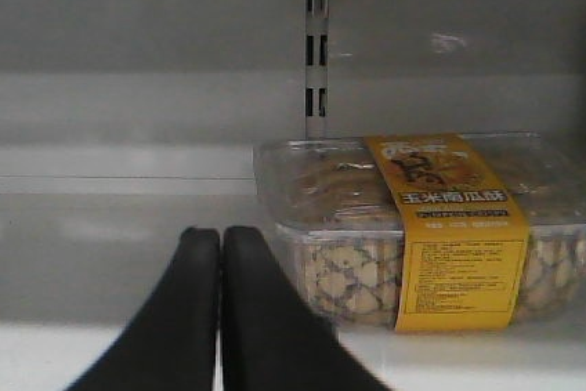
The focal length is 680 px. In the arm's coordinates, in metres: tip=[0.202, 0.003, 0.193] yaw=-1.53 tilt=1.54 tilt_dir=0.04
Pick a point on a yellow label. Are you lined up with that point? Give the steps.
Yellow label: at (466, 231)
Spot straight below the gripper: below the picture
Offset right in the picture: about 0.146 m
Offset up in the picture: about 0.248 m
Picture right, in the arm's axes = (cos(yaw), sin(yaw)) = (cos(-1.53), sin(-1.53)) = (0.041, -0.999)
Picture up, in the arm's axes = (-sin(yaw), cos(yaw)) = (0.999, 0.041)
Move = offset right * picture right + offset up * picture up = 0.146 * (0.041, -0.999) + 0.248 * (0.999, 0.041) = (0.254, -0.136) m
New position = tip + move = (0.202, 0.003) + (0.254, -0.136) = (0.456, -0.133) m
Distance to move = sqrt(0.254^2 + (-0.136)^2) = 0.288 m
Lined up (within 0.02 m)? 0.288 >= 0.02, so no
